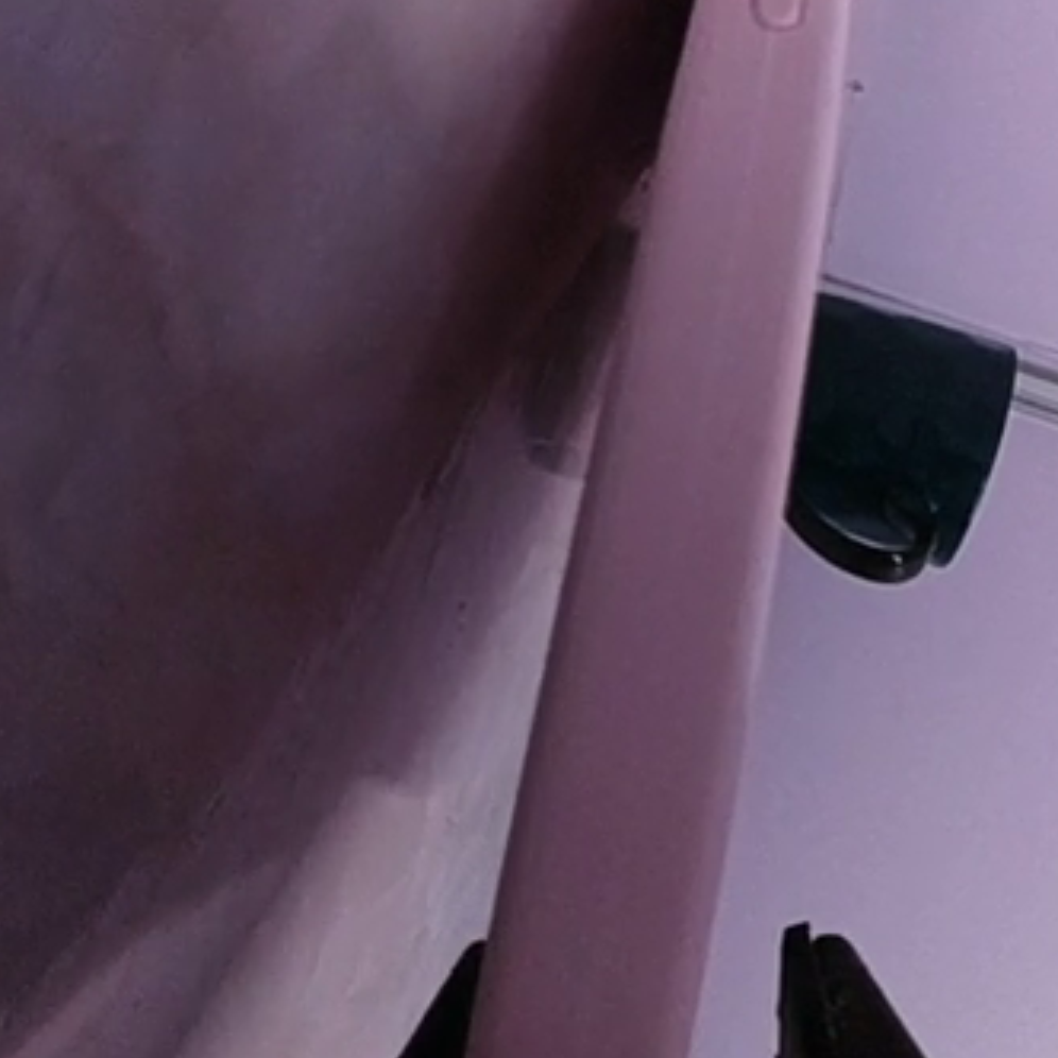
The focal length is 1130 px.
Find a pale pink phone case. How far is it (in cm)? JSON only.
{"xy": [616, 852], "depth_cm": 6.3}
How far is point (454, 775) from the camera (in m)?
0.14
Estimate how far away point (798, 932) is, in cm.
53.1
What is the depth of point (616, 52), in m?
0.10
